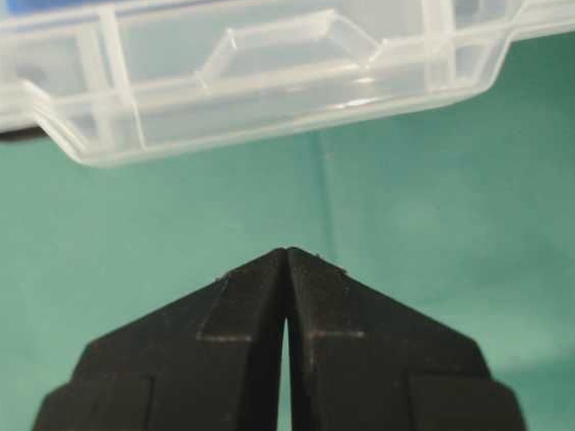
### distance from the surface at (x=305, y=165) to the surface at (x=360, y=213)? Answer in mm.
36 mm.

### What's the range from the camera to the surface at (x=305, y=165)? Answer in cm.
30.3 cm.

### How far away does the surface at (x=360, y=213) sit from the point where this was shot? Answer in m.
0.312 m.

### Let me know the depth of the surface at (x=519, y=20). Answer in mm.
135 mm.

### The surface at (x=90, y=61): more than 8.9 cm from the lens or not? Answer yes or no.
Yes.

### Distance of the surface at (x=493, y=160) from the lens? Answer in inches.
12.4 in.

